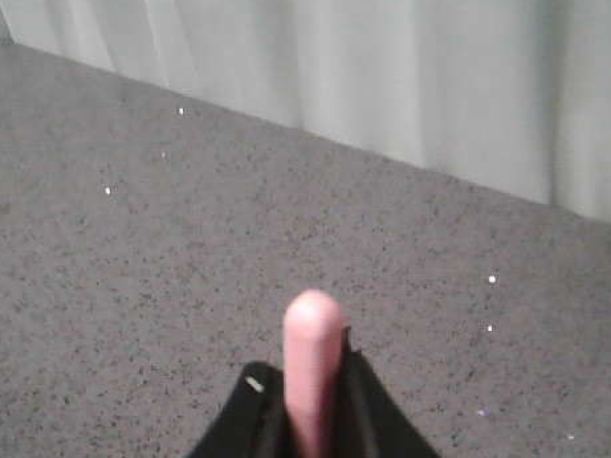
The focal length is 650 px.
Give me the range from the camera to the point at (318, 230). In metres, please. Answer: 0.543 m
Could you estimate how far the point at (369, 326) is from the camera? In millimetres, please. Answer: 462 mm
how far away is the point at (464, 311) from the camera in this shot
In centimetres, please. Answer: 46.7 cm
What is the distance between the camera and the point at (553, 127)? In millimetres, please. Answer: 509 mm
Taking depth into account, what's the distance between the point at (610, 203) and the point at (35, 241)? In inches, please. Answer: 18.6 in
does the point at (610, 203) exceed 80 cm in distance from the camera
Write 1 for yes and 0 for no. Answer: 0
